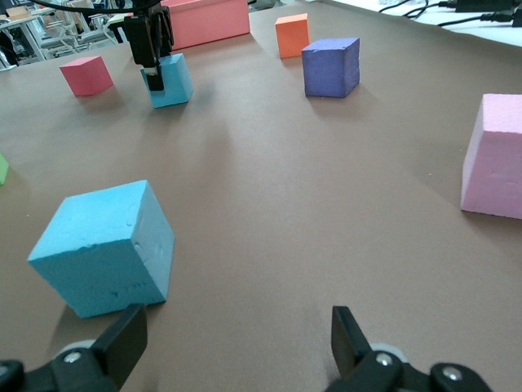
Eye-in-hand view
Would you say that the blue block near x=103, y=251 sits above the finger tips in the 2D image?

Yes

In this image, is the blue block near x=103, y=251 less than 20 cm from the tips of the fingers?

Yes

